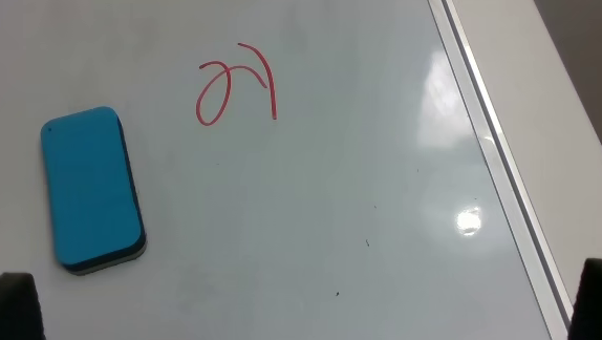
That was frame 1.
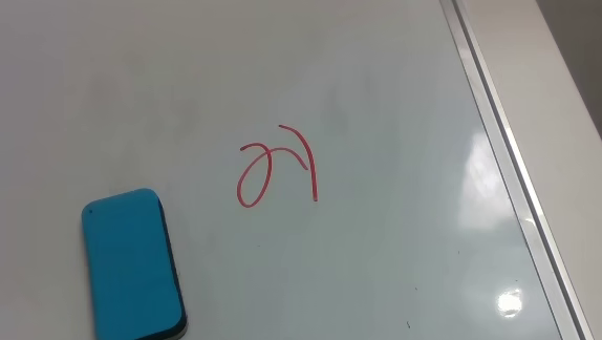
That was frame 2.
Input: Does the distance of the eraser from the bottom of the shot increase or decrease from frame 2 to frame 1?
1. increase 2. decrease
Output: 1. increase
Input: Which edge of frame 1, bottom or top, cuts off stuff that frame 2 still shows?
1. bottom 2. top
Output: 2. top
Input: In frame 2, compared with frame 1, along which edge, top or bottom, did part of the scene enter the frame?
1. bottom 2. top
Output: 2. top
